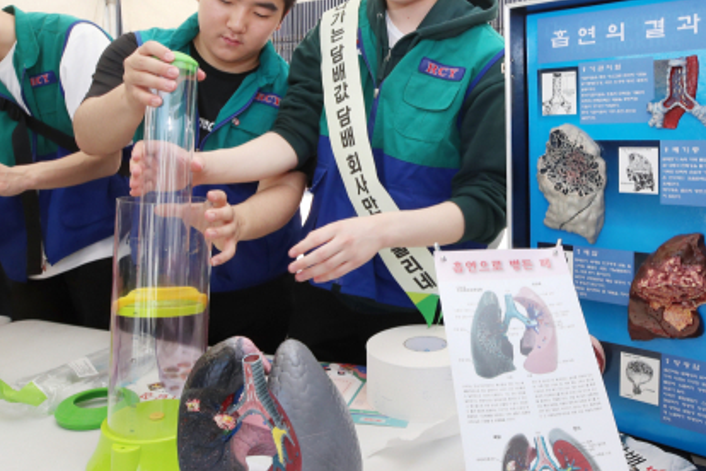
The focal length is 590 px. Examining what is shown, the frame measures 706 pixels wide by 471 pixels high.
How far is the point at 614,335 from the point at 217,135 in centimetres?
102

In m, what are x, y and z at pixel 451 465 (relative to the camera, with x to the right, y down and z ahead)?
(0.14, 0.31, 0.82)

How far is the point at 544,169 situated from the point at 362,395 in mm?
484

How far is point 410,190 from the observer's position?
1178 mm

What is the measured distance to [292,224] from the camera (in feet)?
5.21

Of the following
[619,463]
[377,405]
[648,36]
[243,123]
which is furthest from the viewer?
[243,123]

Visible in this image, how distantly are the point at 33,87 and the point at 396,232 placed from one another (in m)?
1.17

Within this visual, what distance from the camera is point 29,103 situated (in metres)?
1.60

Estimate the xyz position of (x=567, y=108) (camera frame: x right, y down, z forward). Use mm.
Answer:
(309, -183, 816)

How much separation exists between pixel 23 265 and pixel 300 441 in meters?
1.40

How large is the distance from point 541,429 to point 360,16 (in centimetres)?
92

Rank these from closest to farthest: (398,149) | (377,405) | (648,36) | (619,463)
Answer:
1. (619,463)
2. (648,36)
3. (377,405)
4. (398,149)

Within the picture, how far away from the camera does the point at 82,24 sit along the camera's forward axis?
62.1 inches

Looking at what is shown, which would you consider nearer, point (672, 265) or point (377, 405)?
point (672, 265)

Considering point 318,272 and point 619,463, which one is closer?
point 619,463

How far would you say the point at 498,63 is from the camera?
1.10 metres

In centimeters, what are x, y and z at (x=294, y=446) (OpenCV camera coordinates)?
(-5, 20, 60)

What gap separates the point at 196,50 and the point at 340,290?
698 millimetres

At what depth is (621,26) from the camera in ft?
2.48

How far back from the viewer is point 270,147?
121cm

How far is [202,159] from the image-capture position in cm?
109

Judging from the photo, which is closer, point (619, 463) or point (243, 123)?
point (619, 463)

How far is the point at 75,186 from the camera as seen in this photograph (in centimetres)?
160
